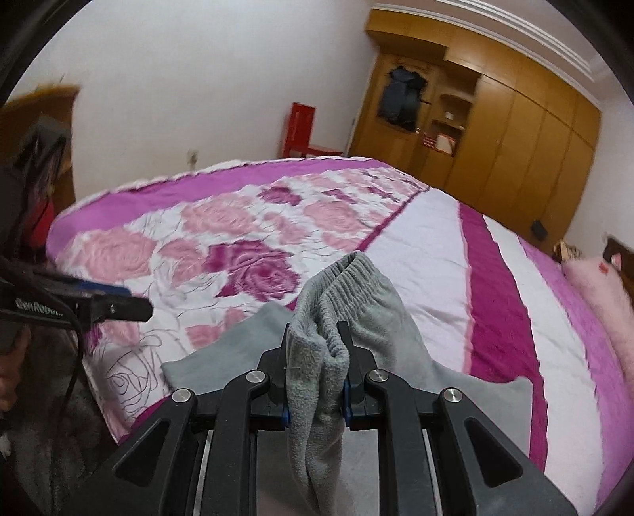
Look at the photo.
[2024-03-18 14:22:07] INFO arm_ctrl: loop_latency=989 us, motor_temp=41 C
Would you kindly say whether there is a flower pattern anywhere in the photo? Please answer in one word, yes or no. Yes
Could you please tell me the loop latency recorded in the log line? The loop latency recorded is 989 us.
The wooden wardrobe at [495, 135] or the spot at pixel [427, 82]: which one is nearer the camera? the wooden wardrobe at [495, 135]
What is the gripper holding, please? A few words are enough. A grey piece of fabric
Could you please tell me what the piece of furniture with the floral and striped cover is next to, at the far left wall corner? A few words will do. A red chair
